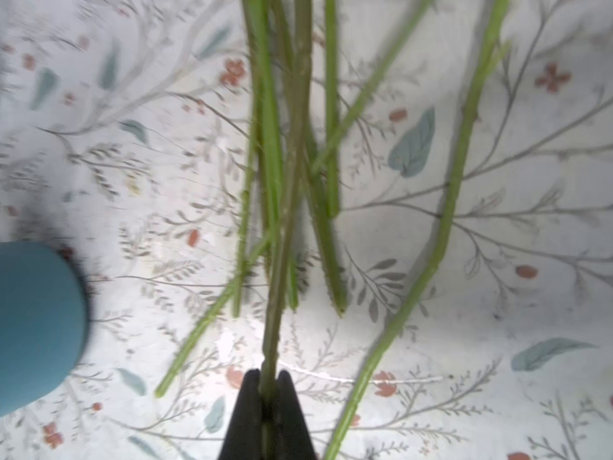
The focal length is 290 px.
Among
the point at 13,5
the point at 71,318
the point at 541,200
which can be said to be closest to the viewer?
the point at 541,200

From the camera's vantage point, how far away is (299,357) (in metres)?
0.159

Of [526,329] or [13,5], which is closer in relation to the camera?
[526,329]

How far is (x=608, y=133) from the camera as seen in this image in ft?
0.451

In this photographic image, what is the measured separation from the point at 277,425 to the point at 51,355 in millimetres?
167

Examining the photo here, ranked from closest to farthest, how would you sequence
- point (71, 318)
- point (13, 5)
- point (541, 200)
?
point (541, 200)
point (71, 318)
point (13, 5)

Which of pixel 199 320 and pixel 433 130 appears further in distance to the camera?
pixel 199 320

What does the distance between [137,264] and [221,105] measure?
108mm

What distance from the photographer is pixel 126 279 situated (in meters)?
0.176

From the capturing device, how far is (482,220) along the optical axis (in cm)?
14.5

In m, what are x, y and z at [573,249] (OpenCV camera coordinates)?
(0.112, 0.008, 0.140)

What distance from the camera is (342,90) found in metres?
0.153

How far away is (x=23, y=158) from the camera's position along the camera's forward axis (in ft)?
0.620

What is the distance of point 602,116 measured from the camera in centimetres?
13.8

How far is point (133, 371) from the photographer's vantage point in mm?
176

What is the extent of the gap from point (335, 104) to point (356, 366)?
12.7 centimetres

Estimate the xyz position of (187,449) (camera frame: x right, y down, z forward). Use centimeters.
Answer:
(-7.3, 12.5, 17.1)

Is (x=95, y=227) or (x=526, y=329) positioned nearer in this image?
(x=526, y=329)

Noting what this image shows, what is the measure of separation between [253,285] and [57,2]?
9.27 inches

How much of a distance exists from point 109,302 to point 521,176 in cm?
23.8

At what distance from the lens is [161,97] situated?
17.0cm

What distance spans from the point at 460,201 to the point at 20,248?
0.826 feet

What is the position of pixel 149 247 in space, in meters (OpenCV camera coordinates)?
(-0.100, 0.011, 0.173)
